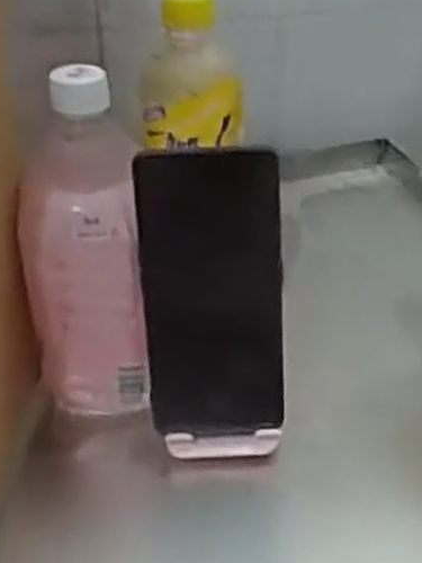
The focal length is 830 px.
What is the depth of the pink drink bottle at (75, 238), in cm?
48.6
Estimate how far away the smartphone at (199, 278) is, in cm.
46.2
